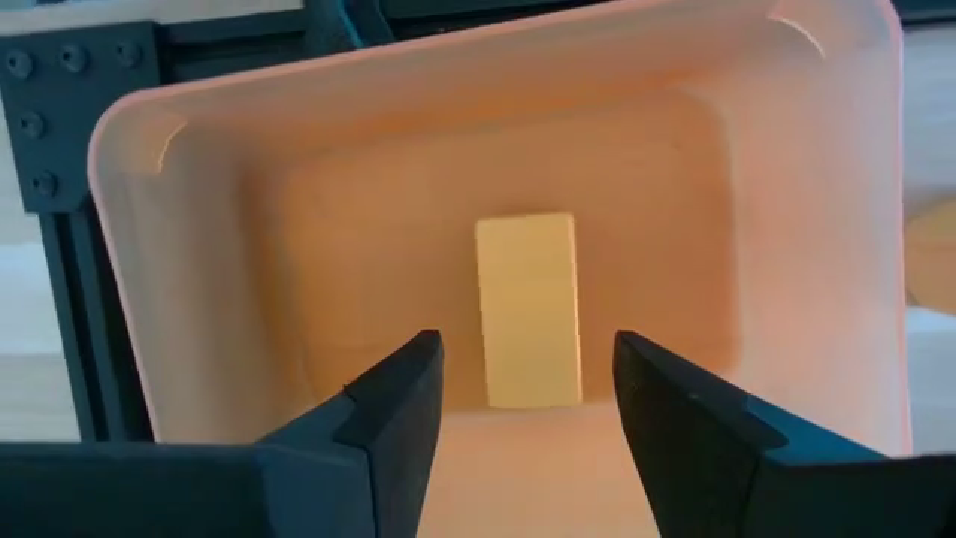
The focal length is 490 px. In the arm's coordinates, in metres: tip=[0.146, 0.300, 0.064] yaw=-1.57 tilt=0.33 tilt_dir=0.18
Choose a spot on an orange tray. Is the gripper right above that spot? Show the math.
Orange tray: at (178, 224)
Where the gripper would land: (523, 335)
Offset right in the image ≈ -0.101 m
Offset up in the image ≈ 0.034 m
Image right, in the arm's axes = (cos(yaw), sin(yaw)) = (cos(-1.57), sin(-1.57)) = (0.001, -1.000)
Image up, in the arm's axes = (-sin(yaw), cos(yaw)) = (1.000, 0.001)
Move = offset right × image right + offset up × image up = -0.101 × (0.001, -1.000) + 0.034 × (1.000, 0.001) = (0.034, 0.101) m
Goal = tip + move = (0.146, 0.300) + (0.034, 0.101) = (0.180, 0.401) m
Distance to move = √(0.034² + 0.101²) = 0.107 m
Lined up (within 0.02 m)? 0.107 ≥ 0.02, so no
